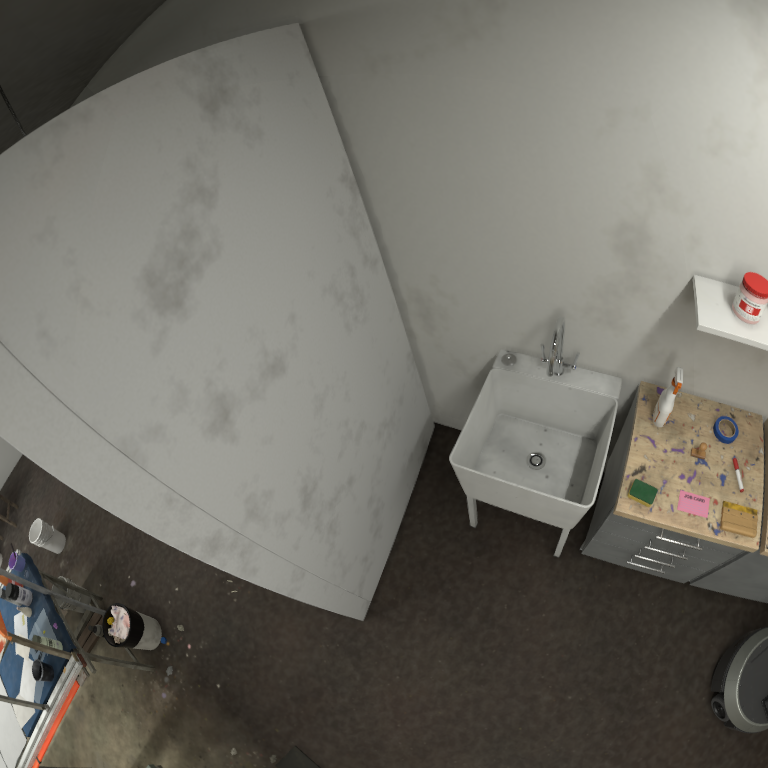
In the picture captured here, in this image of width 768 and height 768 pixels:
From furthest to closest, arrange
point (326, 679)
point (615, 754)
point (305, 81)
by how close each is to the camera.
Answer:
point (326, 679)
point (615, 754)
point (305, 81)

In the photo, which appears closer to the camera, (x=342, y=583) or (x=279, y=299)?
(x=279, y=299)

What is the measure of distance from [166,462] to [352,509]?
3.241 feet

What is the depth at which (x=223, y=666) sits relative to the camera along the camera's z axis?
183.3 centimetres

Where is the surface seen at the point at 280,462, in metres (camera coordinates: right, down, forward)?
(-0.312, 0.237, 1.147)

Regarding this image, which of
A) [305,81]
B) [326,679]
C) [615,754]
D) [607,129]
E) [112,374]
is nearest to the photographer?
[112,374]

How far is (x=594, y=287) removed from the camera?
120.2cm

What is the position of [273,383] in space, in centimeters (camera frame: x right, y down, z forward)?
(-31.1, -0.1, 108.2)

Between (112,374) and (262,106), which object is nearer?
(112,374)

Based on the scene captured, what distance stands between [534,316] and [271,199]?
41.36 inches

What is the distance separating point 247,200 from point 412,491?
6.181 feet

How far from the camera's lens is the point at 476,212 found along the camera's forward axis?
122.6 cm

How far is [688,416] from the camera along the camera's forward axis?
3.994 feet

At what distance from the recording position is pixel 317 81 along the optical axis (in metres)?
1.009

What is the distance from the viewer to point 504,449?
1.729m

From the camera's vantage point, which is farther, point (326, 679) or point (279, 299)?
point (326, 679)

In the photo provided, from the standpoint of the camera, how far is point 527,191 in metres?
1.065

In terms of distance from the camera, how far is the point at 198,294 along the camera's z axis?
800mm

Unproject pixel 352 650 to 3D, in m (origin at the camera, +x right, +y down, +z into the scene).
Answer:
(-0.169, 1.432, 1.785)

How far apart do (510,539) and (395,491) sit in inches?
27.23

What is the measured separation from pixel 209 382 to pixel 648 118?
1289 millimetres

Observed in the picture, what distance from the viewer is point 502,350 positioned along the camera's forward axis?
1691 mm

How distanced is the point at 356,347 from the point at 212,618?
199.8cm
